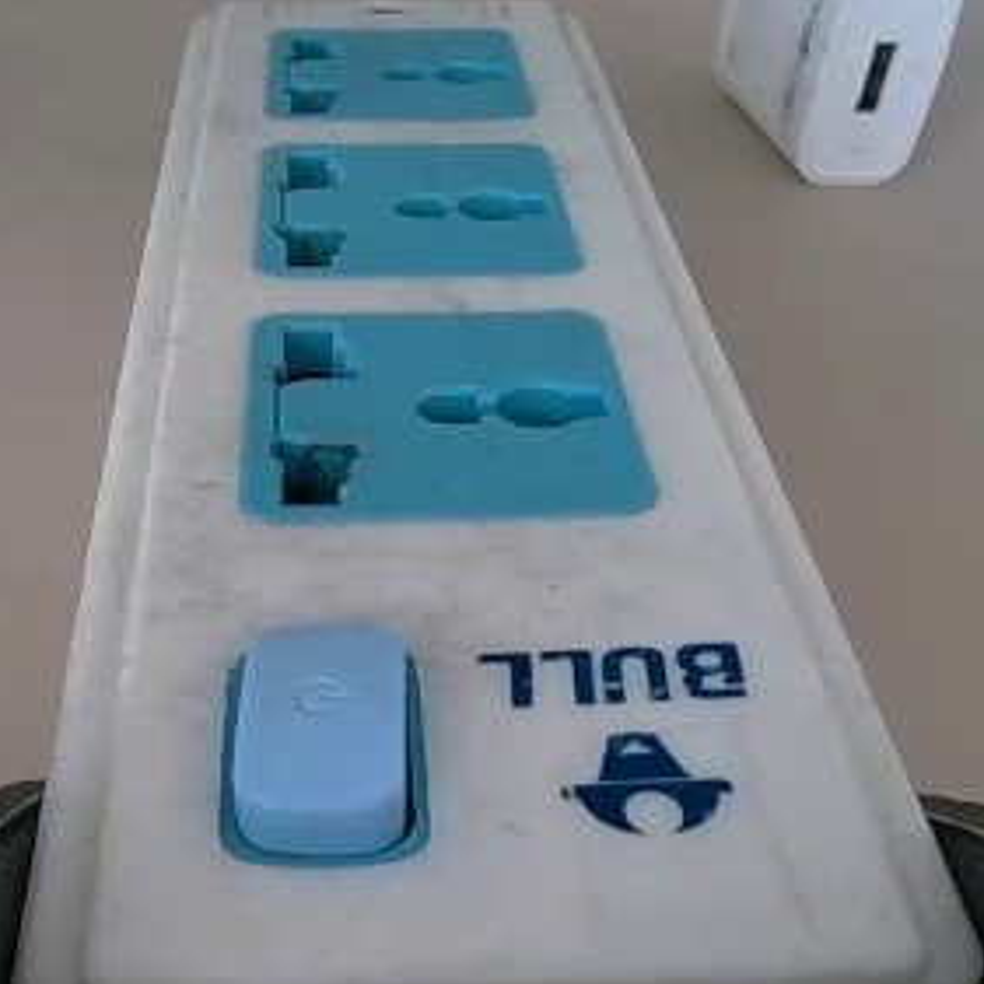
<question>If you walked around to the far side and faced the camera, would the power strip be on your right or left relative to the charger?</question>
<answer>right</answer>
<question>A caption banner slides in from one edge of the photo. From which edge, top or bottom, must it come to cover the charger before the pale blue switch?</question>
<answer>top</answer>
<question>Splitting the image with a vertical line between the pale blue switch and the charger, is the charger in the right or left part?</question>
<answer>right</answer>
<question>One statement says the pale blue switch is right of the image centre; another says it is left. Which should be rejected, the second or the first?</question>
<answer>the first</answer>
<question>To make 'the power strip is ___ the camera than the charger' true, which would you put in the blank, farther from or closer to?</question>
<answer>closer to</answer>
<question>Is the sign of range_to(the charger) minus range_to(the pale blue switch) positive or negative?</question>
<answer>positive</answer>
